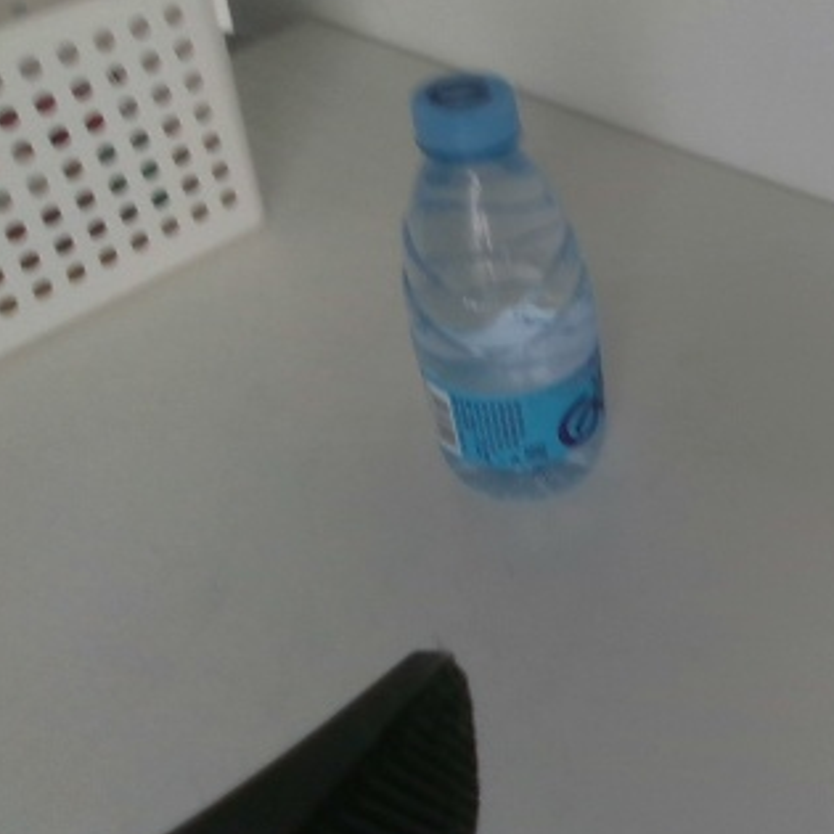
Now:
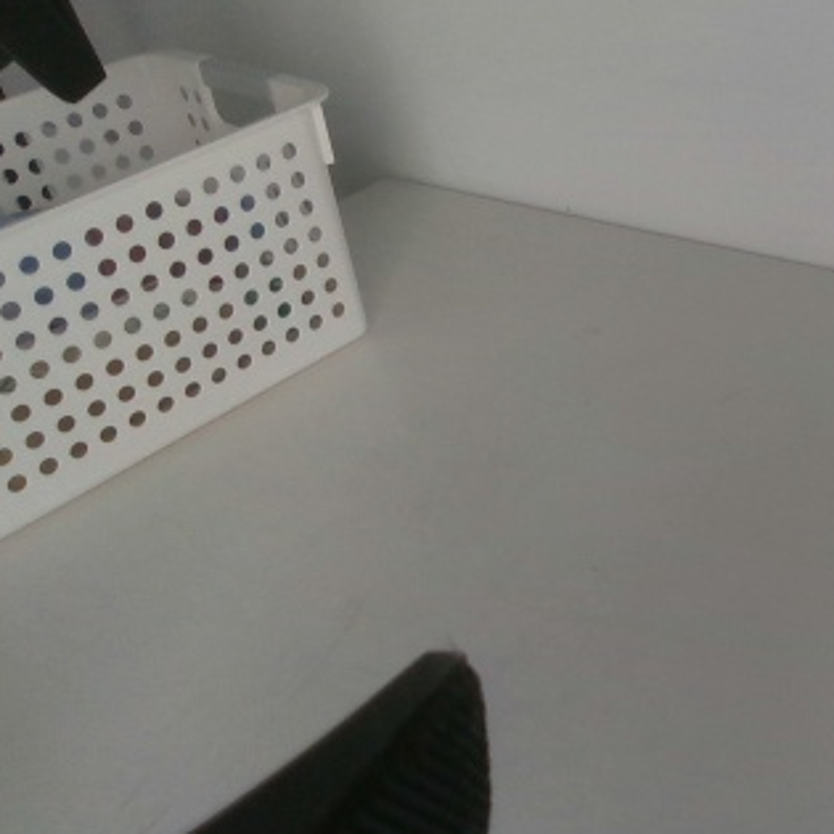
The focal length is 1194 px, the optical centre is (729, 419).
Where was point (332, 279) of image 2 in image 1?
[222, 163]
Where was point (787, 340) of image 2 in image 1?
[754, 295]
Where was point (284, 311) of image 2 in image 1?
[160, 199]
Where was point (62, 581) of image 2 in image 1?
out of view
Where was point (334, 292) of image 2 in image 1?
[225, 178]
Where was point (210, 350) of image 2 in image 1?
[66, 244]
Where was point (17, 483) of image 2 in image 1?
out of view
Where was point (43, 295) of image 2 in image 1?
out of view
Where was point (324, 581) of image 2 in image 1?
[180, 560]
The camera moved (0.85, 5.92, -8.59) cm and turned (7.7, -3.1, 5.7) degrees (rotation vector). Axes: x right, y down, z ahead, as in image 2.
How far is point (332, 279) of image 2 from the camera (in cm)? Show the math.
Match in image 1: (222, 163)
Lens distortion: small
Corrected for the turn = (222, 163) rotated by (-7.7, 3.1, -5.7) degrees = (290, 377)
Disparity in y = 377 - 279 = 98 px
Pixels from centre = 377 - 419 = -42 px
Depth = (focal length * move down - pixels from centre * move ahead) / disparity = (1194 * 5.92 - (-42) * (-8.59)) / 98 = (7068.48 - 360.78) / 98 = 6707.7 / 98 = 68.4 cm
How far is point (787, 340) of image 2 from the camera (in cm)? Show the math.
Match in image 1: (754, 295)
Lens distortion: small
Corrected for the turn = (754, 295) rotated by (-7.7, 3.1, -5.7) degrees = (814, 451)
Disparity in y = 451 - 340 = 111 px
Pixels from centre = 451 - 419 = 32 px
Depth = (focal length * move down - pixels from centre * move ahead) / disparity = (1194 * 5.92 - 32 * (-8.59)) / 111 = (7068.48 - (-274.88)) / 111 = 7343.36 / 111 = 66.2 cm
